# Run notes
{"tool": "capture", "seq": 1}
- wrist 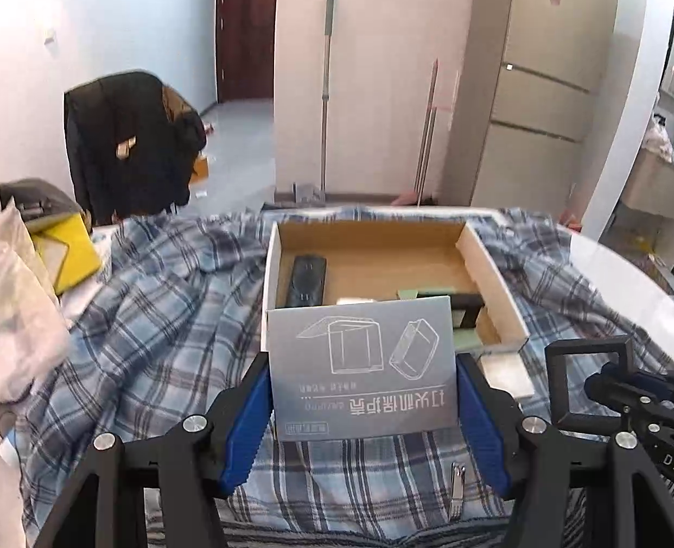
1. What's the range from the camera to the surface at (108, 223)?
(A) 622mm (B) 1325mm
(B)
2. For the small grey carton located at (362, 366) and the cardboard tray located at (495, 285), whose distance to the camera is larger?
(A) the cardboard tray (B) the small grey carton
(A)
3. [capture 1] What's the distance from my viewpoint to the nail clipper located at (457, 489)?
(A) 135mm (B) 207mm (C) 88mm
(B)
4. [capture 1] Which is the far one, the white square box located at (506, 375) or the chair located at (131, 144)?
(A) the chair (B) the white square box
(A)
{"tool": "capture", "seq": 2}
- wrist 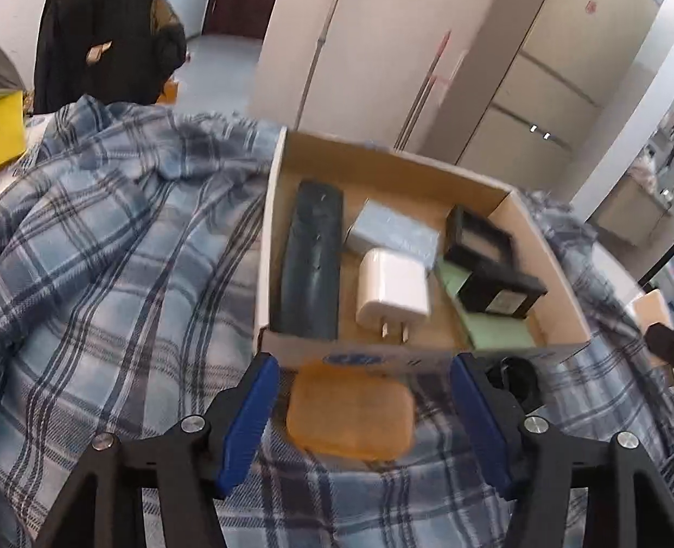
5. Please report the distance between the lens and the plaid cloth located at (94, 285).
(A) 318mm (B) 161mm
(B)
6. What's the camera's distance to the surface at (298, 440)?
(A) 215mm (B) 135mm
(B)
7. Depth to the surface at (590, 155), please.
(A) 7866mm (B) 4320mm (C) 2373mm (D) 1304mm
(D)
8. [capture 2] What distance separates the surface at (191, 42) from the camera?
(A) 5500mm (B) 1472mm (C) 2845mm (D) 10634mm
(C)
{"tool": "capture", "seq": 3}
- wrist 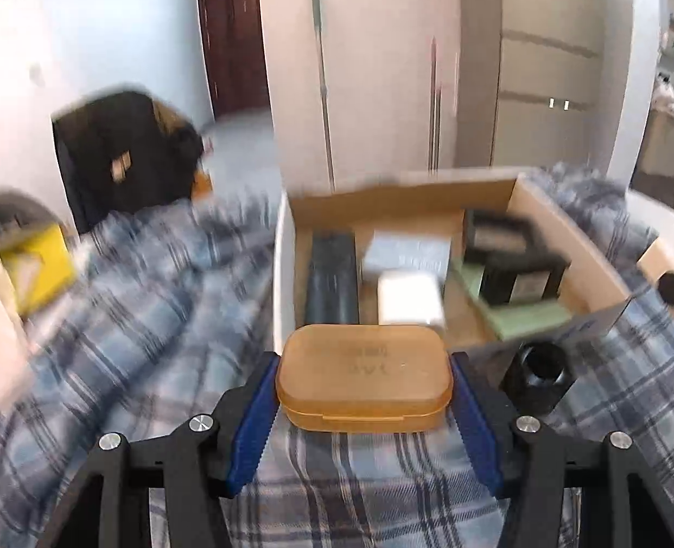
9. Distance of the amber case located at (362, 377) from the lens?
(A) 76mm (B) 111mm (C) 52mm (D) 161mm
(B)
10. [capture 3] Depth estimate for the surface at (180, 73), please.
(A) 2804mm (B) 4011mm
(A)
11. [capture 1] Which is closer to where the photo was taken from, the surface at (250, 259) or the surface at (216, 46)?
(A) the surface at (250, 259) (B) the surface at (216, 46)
(A)
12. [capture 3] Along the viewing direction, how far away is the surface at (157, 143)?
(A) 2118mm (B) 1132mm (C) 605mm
(B)
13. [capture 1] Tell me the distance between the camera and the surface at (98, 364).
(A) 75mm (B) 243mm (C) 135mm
(B)
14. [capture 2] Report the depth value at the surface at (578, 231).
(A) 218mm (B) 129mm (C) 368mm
(C)
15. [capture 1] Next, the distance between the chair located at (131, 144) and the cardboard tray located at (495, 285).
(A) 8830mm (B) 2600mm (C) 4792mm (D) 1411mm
(D)
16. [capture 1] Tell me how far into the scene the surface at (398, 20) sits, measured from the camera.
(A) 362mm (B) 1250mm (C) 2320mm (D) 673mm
(B)
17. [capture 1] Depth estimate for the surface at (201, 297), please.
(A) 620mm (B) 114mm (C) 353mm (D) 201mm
(C)
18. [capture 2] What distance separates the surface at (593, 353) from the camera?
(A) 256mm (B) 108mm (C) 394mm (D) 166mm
(A)
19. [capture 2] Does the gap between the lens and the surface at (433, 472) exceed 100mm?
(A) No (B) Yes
(B)
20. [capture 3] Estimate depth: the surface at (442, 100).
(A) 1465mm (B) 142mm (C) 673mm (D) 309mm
(A)
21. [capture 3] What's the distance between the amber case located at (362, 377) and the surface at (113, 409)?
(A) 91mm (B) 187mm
(B)
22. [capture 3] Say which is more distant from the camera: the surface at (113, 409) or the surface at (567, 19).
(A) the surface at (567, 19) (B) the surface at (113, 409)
(A)
